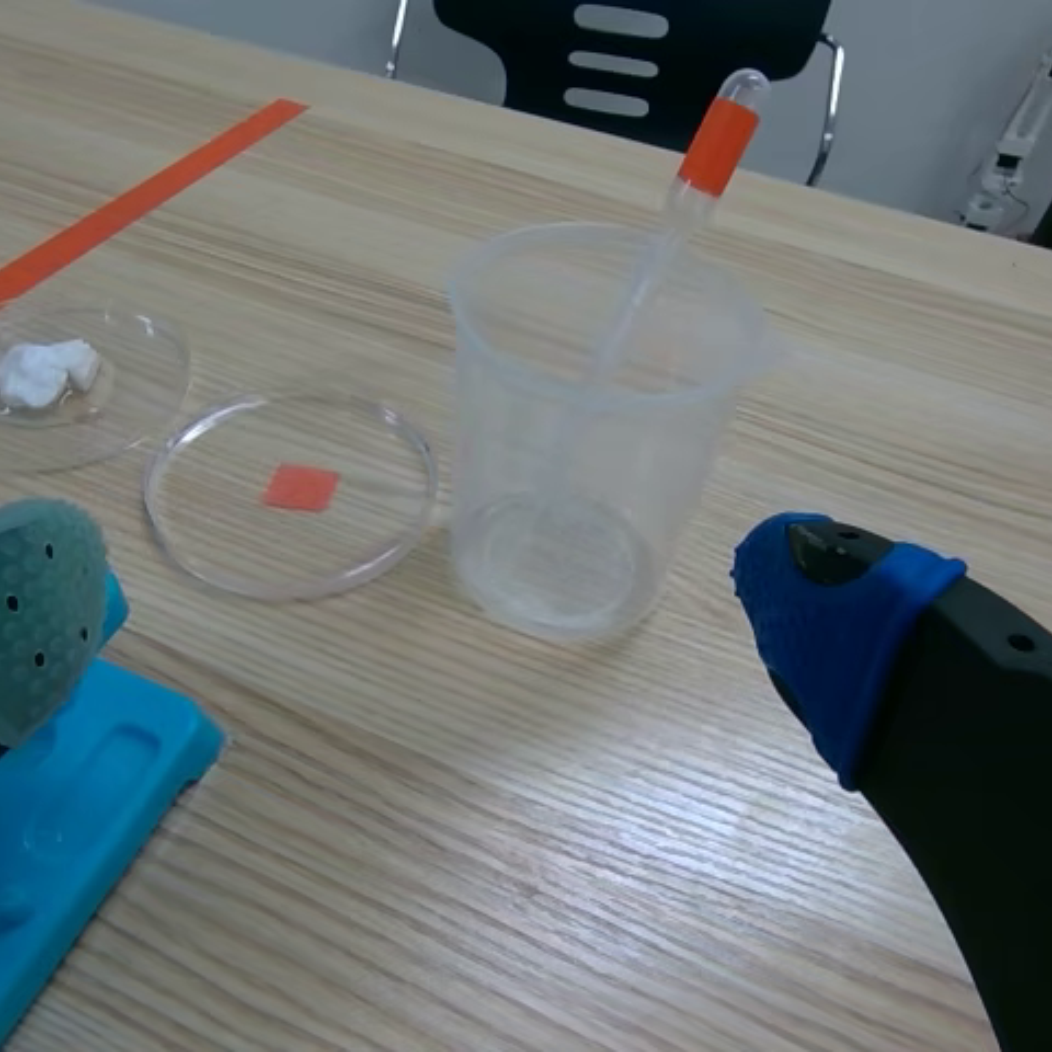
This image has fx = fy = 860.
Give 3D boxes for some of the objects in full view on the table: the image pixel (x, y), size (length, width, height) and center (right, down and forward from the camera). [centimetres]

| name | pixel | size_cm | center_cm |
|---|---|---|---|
| clear plastic beaker | [577, 485] | [7.1, 6.7, 9.4] | [1.4, -2.0, 23.7] |

